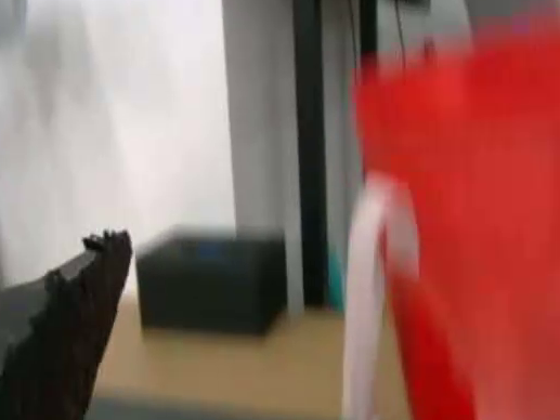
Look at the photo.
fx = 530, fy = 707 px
- Which of pixel (418,193) and pixel (207,36) is at the greater distance from the camera?
= pixel (207,36)
- Of the two, the black rectangular box located at (212,279) and pixel (106,202), which one is farther back?
= pixel (106,202)
- If I'm looking through this camera, how far away is pixel (502,380), in centimetres? Leave out the unit.
= 17.2
